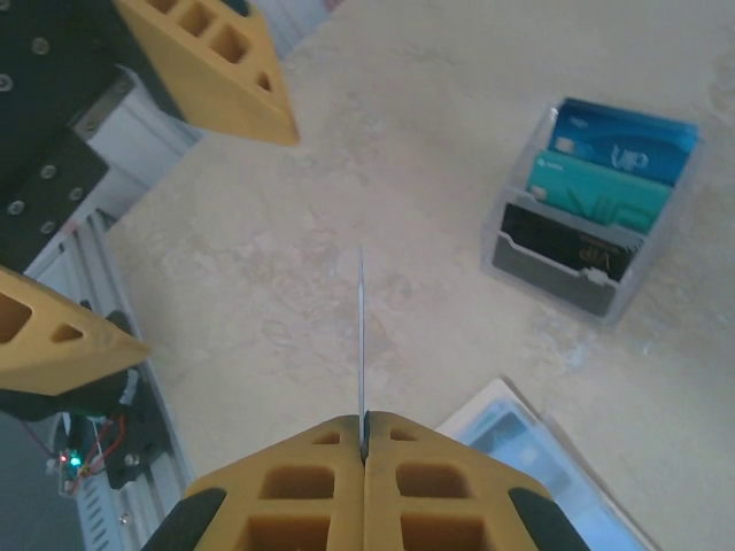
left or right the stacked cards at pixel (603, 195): Right.
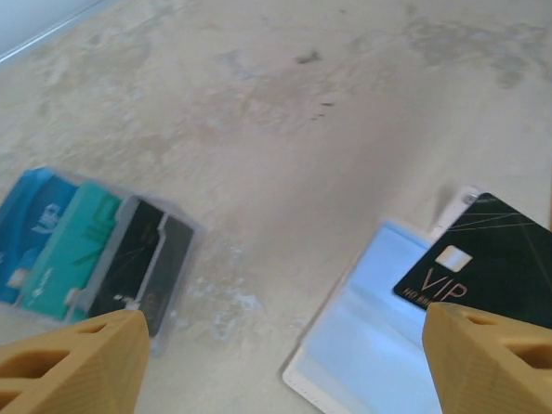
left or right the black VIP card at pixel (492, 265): Right.
